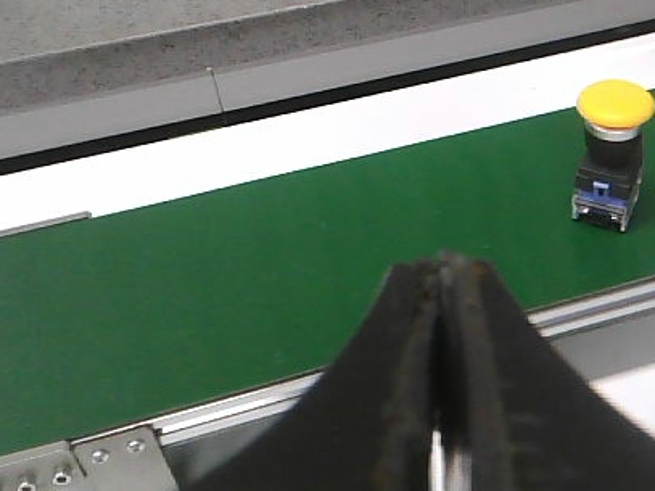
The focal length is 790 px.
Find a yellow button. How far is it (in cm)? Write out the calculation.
Position in the image: (610, 103)
Endpoints: (578, 103), (654, 103)
Size in the image = 654 - 578 = 76 px
True size ≈ 3.7 cm
Depth = focal length × true size / size in the image = 790 × 3.7 / 76 = 38.5 cm
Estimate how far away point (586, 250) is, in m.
0.42
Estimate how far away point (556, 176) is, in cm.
46.6
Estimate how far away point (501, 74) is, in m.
0.68
